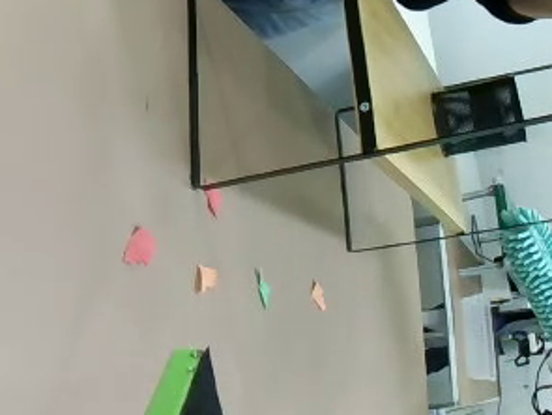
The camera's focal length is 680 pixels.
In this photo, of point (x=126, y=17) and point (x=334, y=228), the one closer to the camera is point (x=126, y=17).
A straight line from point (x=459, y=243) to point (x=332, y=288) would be 61.2 inches long.
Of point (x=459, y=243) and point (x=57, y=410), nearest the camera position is point (x=57, y=410).
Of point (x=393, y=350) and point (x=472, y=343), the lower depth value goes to point (x=393, y=350).
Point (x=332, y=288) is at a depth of 32.8 inches.
